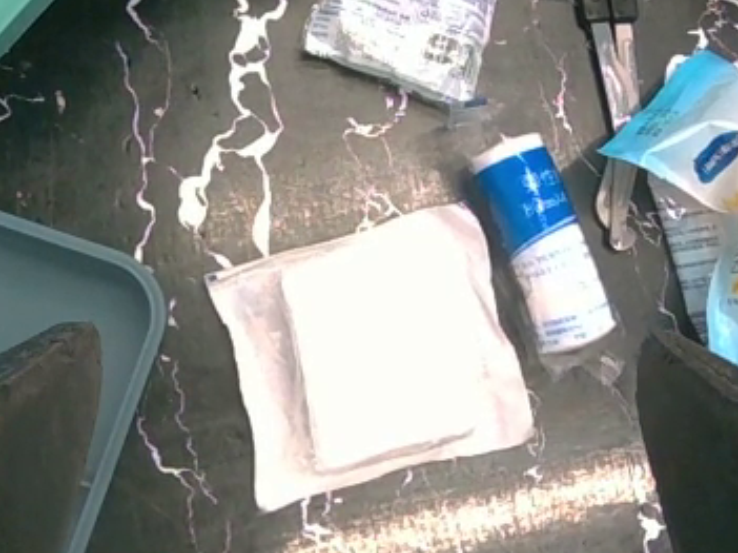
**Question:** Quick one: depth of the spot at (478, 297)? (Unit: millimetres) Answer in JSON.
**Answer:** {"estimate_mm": 360}

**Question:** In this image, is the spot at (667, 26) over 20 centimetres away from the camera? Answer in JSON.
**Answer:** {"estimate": true}

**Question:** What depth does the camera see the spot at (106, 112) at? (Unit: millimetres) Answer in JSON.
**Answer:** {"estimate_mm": 350}

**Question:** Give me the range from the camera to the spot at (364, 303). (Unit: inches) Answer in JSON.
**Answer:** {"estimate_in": 13.6}

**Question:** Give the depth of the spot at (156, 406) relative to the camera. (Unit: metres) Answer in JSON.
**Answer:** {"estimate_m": 0.343}

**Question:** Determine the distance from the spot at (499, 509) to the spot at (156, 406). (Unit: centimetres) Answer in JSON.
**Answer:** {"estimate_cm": 13.8}

